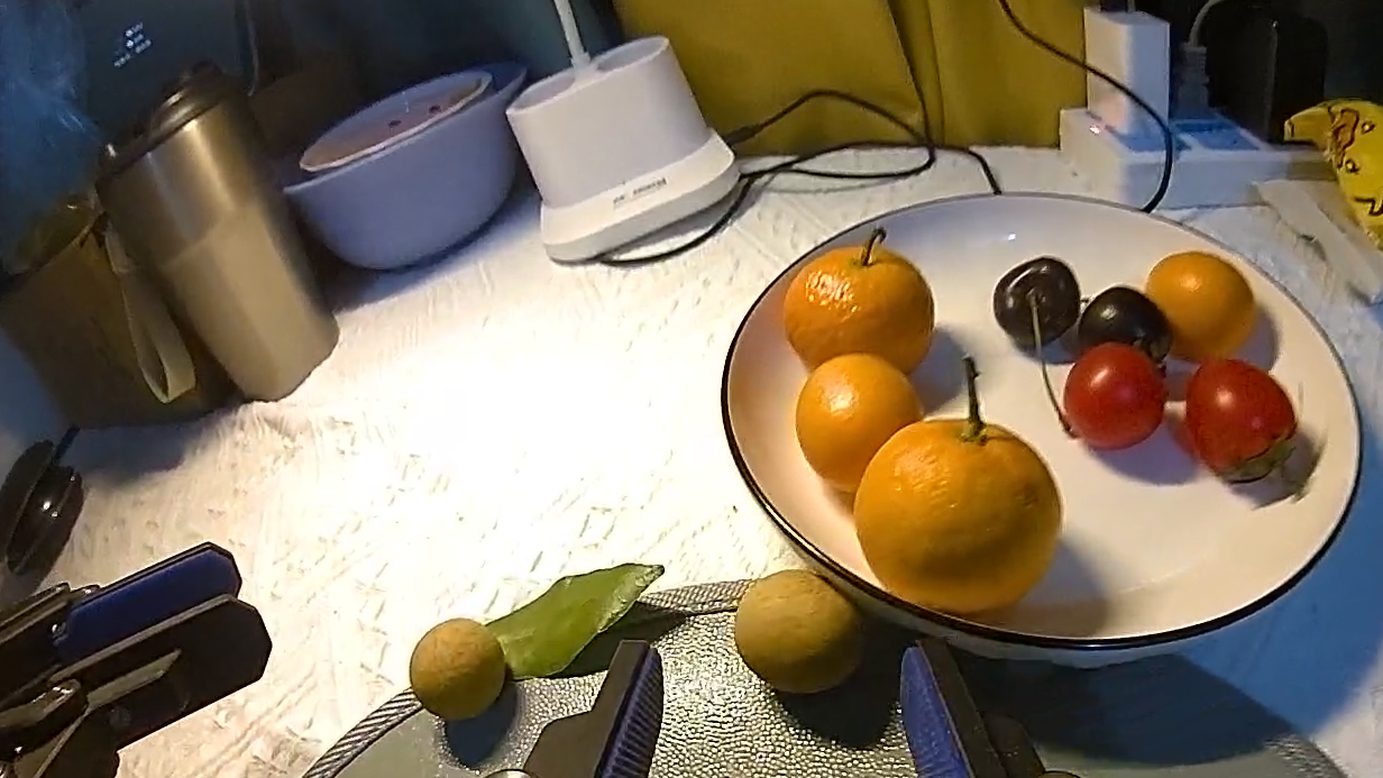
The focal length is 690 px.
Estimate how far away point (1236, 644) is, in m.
0.134
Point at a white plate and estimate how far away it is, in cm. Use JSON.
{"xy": [1166, 555], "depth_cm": 14.9}
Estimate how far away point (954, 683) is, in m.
0.104
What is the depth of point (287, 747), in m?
0.154
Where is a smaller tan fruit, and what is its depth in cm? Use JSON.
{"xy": [798, 631], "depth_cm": 13.4}
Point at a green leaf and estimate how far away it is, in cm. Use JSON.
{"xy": [542, 635], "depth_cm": 16.5}
